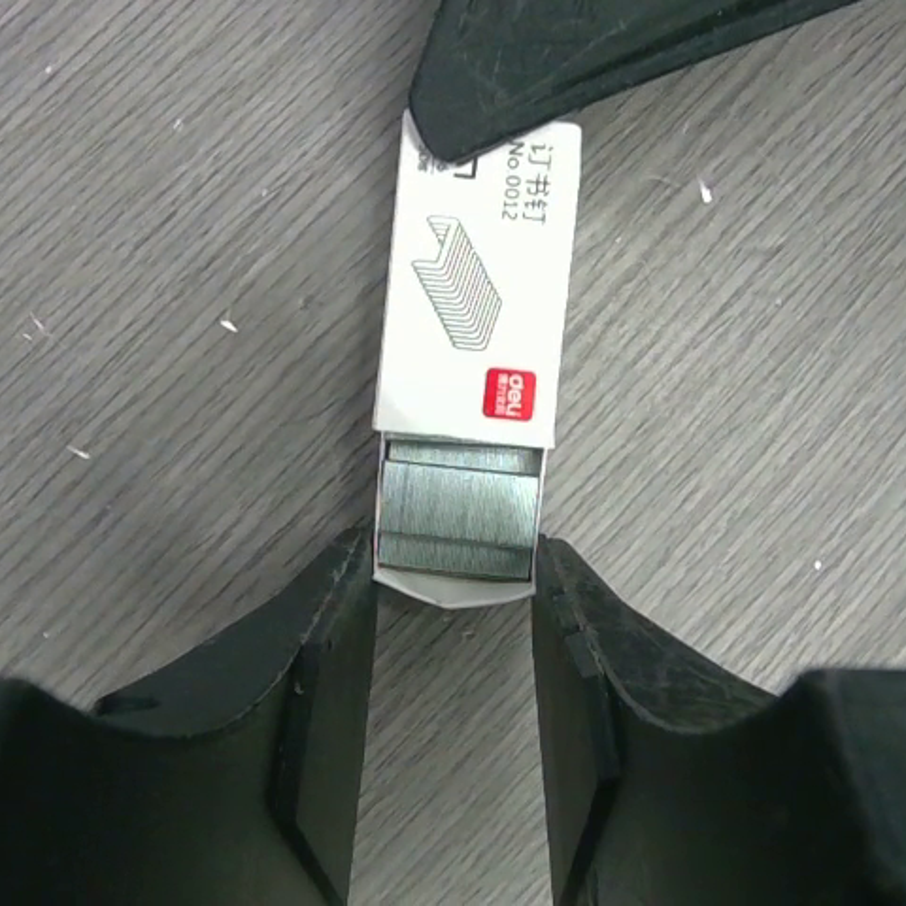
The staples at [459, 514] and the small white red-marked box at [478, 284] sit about 1.5 in from each other.
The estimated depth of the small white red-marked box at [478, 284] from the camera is 5.3 in.
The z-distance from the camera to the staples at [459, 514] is 5.3 in.
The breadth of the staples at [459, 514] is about 1.0 in.
